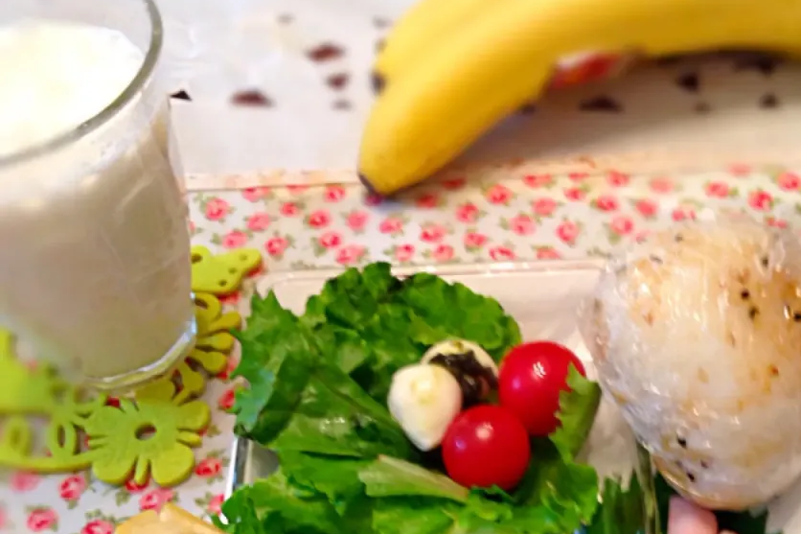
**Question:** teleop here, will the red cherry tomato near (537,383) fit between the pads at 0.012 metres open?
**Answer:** no

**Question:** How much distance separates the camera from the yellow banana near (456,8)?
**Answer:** around 0.524 metres

